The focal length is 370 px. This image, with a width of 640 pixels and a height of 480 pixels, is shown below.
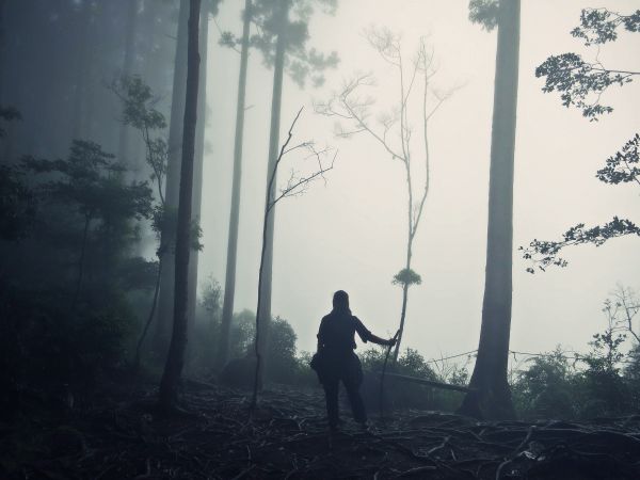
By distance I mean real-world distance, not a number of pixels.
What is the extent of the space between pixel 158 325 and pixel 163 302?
34.1 inches

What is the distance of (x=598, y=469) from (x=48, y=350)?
390 inches

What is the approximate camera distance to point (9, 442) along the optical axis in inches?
187

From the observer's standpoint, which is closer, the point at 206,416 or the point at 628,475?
the point at 628,475

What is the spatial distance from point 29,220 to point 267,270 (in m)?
7.40

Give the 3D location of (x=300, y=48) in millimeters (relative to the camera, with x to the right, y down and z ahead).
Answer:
(-965, -9364, 17891)

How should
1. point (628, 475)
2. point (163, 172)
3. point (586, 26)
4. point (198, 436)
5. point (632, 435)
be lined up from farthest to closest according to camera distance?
point (163, 172)
point (586, 26)
point (198, 436)
point (632, 435)
point (628, 475)

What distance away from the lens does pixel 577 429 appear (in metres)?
5.39

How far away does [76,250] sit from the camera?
47.2 feet

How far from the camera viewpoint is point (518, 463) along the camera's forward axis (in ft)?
15.6

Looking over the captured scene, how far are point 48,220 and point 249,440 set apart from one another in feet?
51.0

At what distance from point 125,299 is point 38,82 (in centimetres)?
2972

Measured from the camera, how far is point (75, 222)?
15766 millimetres

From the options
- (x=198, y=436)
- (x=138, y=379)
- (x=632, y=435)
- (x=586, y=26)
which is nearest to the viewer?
(x=632, y=435)

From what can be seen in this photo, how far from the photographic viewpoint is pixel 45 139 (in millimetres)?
29922

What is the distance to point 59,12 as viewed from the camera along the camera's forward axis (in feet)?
98.6

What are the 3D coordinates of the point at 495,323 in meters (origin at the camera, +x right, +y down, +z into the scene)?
(4.00, 1.91, 8.34)

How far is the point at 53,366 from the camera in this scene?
7824 mm

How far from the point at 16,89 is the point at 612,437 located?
42449 millimetres

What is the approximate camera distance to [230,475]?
4.53 m

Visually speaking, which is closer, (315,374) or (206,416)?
(206,416)

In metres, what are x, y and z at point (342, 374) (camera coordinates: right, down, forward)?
(0.36, 2.14, 5.81)

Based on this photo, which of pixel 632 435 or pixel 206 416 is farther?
pixel 206 416
